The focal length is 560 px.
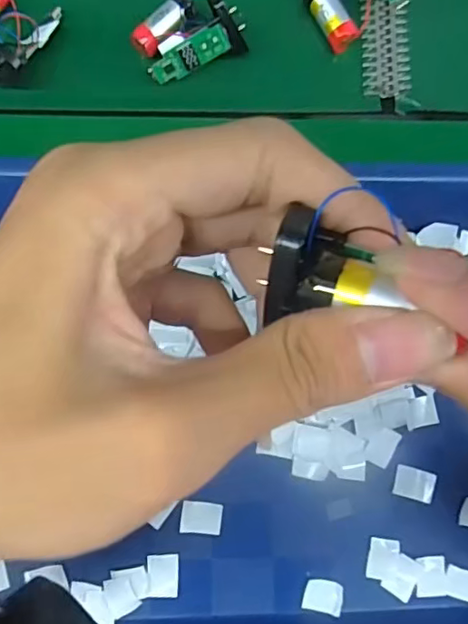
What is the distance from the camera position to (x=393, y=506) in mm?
288

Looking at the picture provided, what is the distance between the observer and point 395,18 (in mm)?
308

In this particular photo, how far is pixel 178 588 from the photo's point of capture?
0.920 ft

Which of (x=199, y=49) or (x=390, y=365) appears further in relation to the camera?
(x=199, y=49)

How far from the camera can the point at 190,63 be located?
0.29m

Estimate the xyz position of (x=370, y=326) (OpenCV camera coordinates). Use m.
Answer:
(0.027, 0.003, 0.110)

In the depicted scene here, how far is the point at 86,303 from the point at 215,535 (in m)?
0.21

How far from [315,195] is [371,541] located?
228mm

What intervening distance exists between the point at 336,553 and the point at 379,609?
3.5cm

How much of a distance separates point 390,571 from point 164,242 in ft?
0.79

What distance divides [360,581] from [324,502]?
0.144ft

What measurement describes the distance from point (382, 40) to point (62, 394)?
289 millimetres

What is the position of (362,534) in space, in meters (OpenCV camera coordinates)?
(0.066, 0.114, 0.287)

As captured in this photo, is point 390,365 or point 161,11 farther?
point 161,11

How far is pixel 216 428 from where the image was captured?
0.328 feet

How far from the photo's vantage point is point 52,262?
0.341ft

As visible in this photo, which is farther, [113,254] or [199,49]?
[199,49]

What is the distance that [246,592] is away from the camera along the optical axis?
284 millimetres

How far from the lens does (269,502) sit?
285mm

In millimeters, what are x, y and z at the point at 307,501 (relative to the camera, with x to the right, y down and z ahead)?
(38, 96, 285)

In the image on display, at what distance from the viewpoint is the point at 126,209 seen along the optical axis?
0.11 meters
